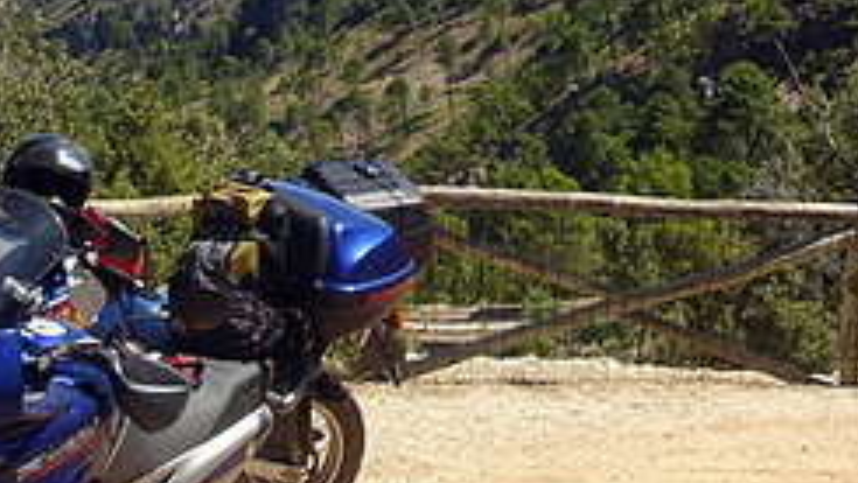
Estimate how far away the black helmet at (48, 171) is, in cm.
541.0
